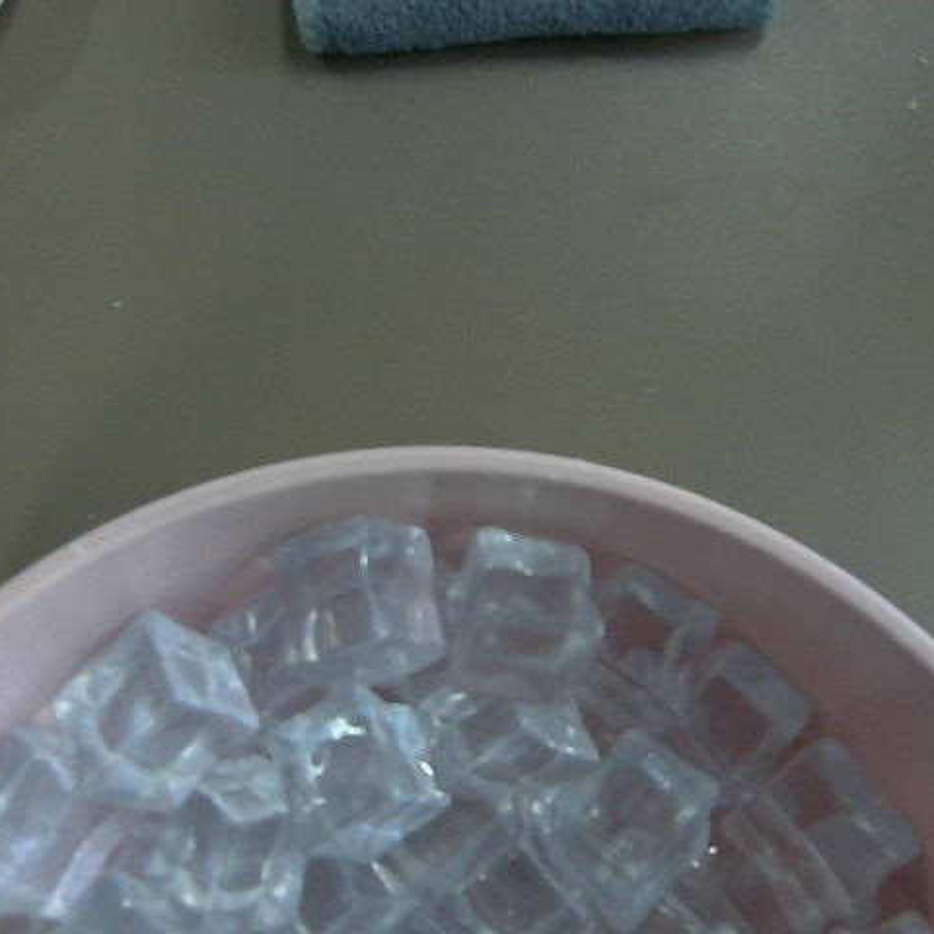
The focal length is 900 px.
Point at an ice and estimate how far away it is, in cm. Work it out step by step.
Pixel: (160, 709)
Opposite edges: (80, 784), (224, 648)
Span in pixels = sqrt((224 - 80)^2 + (784 - 648)^2) = 198 px
Real span: about 3.3 cm
Distance = focal length * real span / span in pixels = 900 * 3.3 / 198 = 15.0 cm
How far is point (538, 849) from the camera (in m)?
0.163
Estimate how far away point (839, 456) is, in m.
0.225
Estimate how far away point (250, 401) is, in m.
0.226
